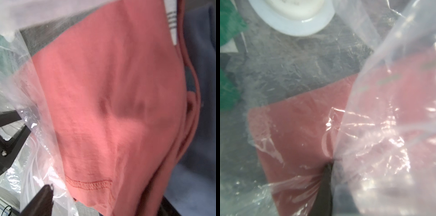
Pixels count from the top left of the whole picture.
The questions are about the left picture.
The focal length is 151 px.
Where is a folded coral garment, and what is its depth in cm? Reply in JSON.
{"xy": [115, 97], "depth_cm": 11.3}
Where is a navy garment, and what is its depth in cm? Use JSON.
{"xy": [205, 114], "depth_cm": 9.7}
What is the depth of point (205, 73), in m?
0.094
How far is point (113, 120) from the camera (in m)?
0.120
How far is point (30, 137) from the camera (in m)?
0.203
